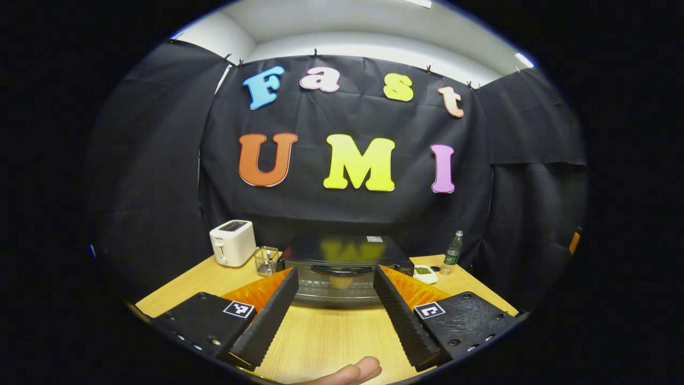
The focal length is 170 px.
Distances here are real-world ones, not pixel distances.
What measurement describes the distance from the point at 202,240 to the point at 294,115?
2.958 ft

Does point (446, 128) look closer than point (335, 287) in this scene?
No

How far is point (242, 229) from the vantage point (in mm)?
556

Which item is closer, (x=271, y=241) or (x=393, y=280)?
(x=393, y=280)

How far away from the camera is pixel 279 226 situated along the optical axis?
73.5 cm

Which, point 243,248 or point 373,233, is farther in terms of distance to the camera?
point 373,233

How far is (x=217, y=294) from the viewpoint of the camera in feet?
1.064

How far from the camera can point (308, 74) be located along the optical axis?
28.20 inches

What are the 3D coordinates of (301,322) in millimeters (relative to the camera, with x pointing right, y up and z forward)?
(-94, -354, 300)

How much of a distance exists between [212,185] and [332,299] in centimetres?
82.6

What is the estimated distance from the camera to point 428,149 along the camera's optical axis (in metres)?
0.765

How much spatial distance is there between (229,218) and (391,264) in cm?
79.8

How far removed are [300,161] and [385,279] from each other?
0.713 metres

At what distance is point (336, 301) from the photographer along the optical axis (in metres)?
0.370

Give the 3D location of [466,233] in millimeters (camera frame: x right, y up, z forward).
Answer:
(691, -233, 724)

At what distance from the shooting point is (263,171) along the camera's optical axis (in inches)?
29.23

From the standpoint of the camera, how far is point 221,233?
476mm

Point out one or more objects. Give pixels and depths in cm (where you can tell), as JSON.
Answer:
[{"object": "white toaster", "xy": [233, 243], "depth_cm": 48.4}, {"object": "electric oven", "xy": [342, 267], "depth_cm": 33.3}, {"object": "clear bottle", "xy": [453, 251]}, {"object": "small wire basket", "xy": [267, 261]}, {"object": "wooden tabletop", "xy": [331, 336]}]
